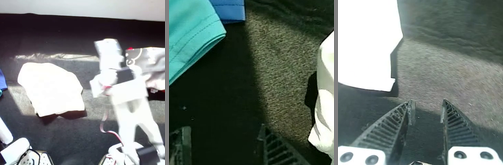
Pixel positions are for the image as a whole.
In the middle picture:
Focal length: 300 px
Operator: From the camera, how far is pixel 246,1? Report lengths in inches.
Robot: About 10.1 in
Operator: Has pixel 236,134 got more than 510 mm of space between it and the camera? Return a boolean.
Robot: False
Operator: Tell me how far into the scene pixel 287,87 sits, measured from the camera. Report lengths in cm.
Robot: About 27.0 cm
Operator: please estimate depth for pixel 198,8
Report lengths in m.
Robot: About 0.232 m
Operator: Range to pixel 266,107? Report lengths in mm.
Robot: About 271 mm
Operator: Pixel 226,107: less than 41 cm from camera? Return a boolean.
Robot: True
